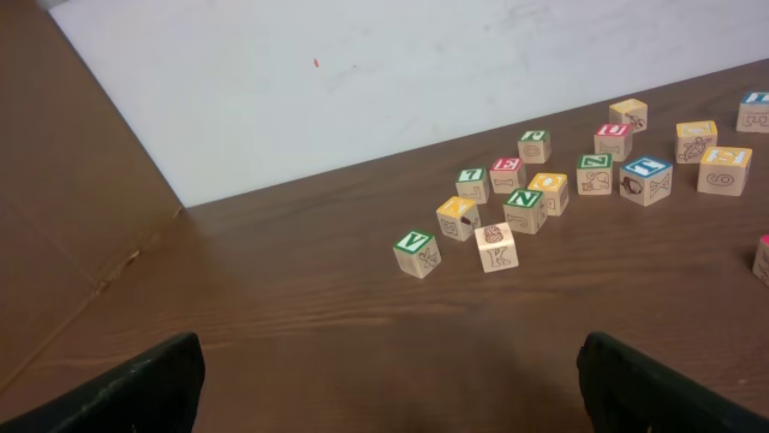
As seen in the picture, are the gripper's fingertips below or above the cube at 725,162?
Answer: below
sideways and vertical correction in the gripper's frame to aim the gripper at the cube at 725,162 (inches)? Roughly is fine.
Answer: 11 right; 1 down
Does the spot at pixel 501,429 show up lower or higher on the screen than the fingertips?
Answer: lower
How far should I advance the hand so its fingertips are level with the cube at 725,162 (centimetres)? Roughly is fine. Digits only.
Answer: 24
